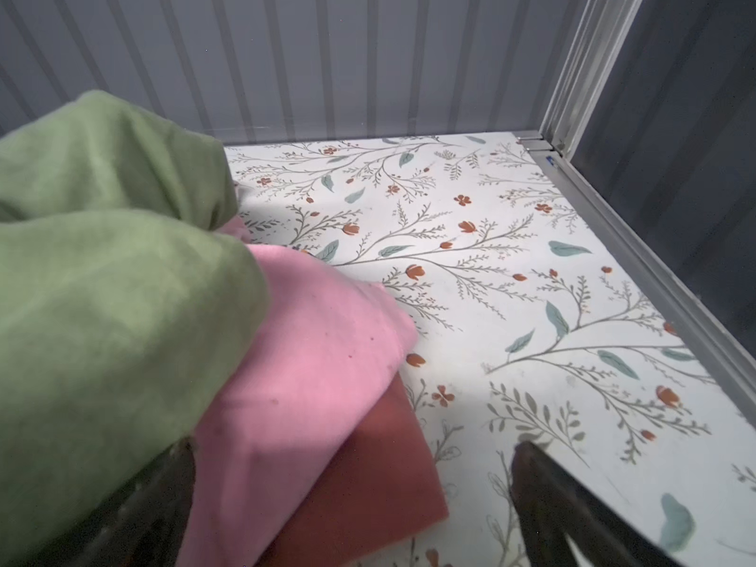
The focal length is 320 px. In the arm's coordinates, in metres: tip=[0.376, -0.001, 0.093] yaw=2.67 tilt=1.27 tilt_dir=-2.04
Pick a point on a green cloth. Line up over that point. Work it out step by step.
Green cloth: pixel (92, 310)
Going straight down, the gripper lands at: (353, 503)
Offset right in the picture ≈ -0.052 m
Offset up in the picture ≈ 0.010 m
Picture right, in the arm's axes = (cos(yaw), sin(yaw)) = (cos(2.67), sin(2.67)) = (-0.891, 0.454)
Picture up, in the arm's axes = (-sin(yaw), cos(yaw)) = (-0.454, -0.891)
Move = offset right × picture right + offset up × picture up = -0.052 × (-0.891, 0.454) + 0.010 × (-0.454, -0.891) = (0.042, -0.033) m
Target = tip + move = (0.376, -0.001) + (0.042, -0.033) = (0.418, -0.034) m
Length of the move = √(0.042² + (-0.033)²) = 0.053 m
Lined up to begin with (within 0.02 m)? 0.053 ≥ 0.02, so no
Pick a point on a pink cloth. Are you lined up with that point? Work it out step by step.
Pink cloth: pixel (334, 341)
Going straight down, the gripper lands at: (353, 503)
Offset right in the picture ≈ -0.009 m
Offset up in the picture ≈ 0.059 m
Picture right, in the arm's axes = (cos(yaw), sin(yaw)) = (cos(2.67), sin(2.67)) = (-0.891, 0.454)
Picture up, in the arm's axes = (-sin(yaw), cos(yaw)) = (-0.454, -0.891)
Move = offset right × picture right + offset up × picture up = -0.009 × (-0.891, 0.454) + 0.059 × (-0.454, -0.891) = (-0.019, -0.057) m
Target = tip + move = (0.376, -0.001) + (-0.019, -0.057) = (0.357, -0.058) m
Length of the move = √((-0.019)² + (-0.057)²) = 0.060 m
Lined up (within 0.02 m)? 0.060 ≥ 0.02, so no
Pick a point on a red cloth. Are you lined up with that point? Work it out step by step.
Red cloth: pixel (375, 497)
Going straight down, the gripper lands at: (353, 503)
Offset right in the picture ≈ 0.010 m
Offset up in the picture ≈ 0.003 m
Picture right, in the arm's axes = (cos(yaw), sin(yaw)) = (cos(2.67), sin(2.67)) = (-0.891, 0.454)
Picture up, in the arm's axes = (-sin(yaw), cos(yaw)) = (-0.454, -0.891)
Move = offset right × picture right + offset up × picture up = 0.010 × (-0.891, 0.454) + 0.003 × (-0.454, -0.891) = (-0.010, 0.002) m
Target = tip + move = (0.376, -0.001) + (-0.010, 0.002) = (0.366, 0.001) m
Length of the move = √((-0.010)² + 0.002²) = 0.010 m
Lined up (within 0.02 m)? 0.010 < 0.02, so yes
